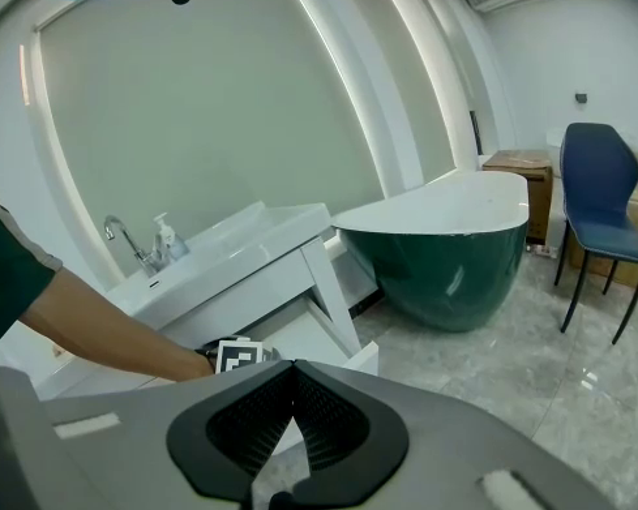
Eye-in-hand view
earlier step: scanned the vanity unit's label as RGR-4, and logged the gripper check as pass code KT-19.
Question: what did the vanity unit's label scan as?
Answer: RGR-4

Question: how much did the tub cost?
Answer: can't tell from a photo

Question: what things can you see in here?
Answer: there's a sink with a faucet and a soap bottle, a vanity with an open drawer, a bathtub, a chair, a cardboard box, and someone's arm.

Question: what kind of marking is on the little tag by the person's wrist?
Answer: it has a blocky black and white square pattern, like a printed code marker.

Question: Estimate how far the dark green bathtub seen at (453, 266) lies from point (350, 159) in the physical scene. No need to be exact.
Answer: around 91 centimeters

